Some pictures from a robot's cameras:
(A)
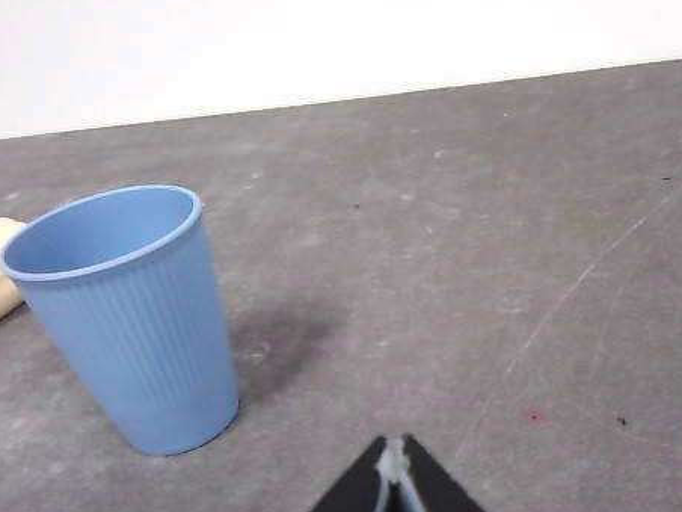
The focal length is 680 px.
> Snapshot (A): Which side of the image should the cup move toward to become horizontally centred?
Right
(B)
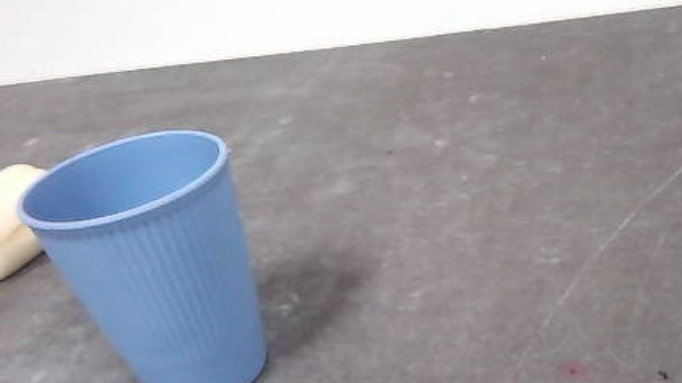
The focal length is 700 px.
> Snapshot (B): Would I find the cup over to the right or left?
Left
